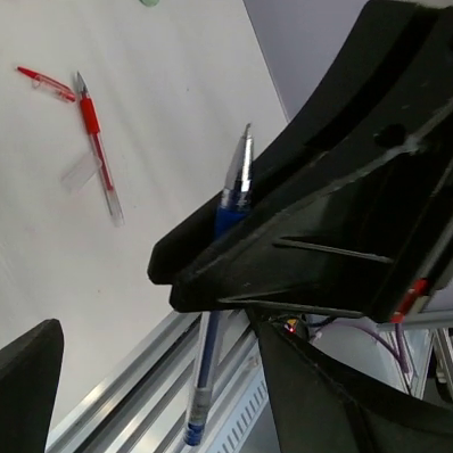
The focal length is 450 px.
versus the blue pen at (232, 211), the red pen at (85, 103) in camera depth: farther
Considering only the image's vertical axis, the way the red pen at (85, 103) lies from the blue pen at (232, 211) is up.
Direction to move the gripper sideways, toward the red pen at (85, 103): left.
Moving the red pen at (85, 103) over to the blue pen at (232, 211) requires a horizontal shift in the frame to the right.
